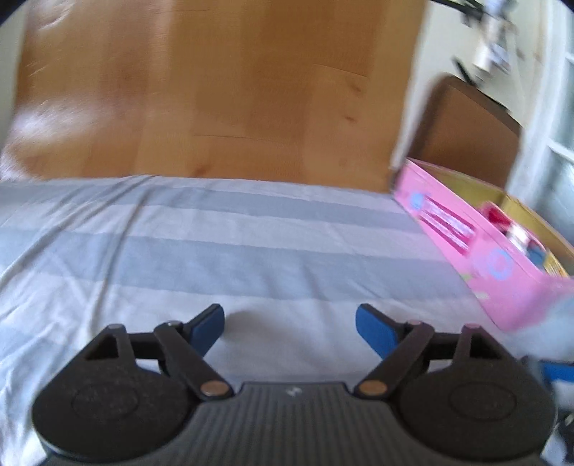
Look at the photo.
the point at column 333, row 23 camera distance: 11.8 inches
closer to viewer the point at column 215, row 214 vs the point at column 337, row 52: the point at column 215, row 214
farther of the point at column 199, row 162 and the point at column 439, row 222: the point at column 199, row 162
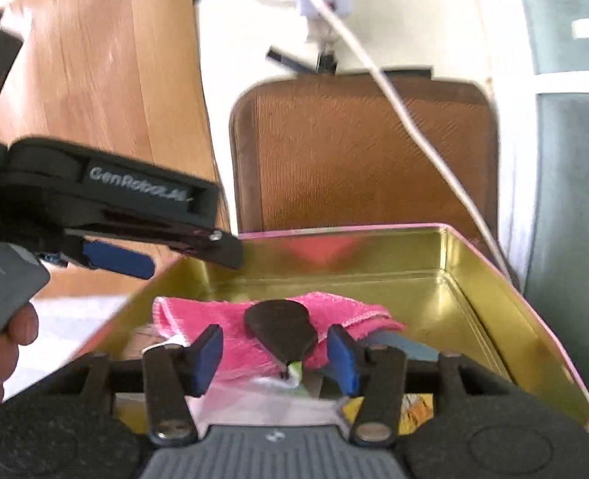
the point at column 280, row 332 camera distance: 8.2 inches
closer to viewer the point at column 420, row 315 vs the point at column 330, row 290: the point at column 420, row 315
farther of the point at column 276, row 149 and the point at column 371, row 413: the point at column 276, row 149
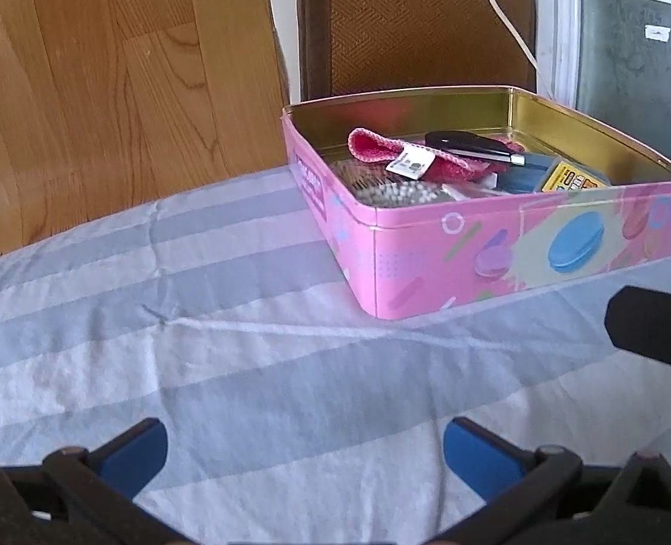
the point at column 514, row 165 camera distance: 12.0 inches
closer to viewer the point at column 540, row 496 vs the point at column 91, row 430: the point at column 540, row 496
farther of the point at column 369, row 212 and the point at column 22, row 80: the point at column 22, row 80
